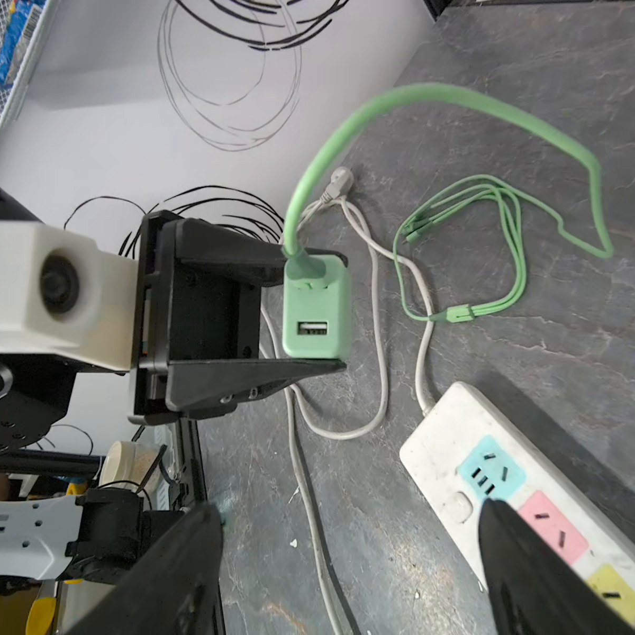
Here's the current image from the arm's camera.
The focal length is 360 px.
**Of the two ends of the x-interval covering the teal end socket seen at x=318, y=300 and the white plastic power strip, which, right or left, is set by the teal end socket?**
left

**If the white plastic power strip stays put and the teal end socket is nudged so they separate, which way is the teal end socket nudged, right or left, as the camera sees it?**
left

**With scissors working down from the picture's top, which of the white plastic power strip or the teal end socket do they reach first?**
the teal end socket

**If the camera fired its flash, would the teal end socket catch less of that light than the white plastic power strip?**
no

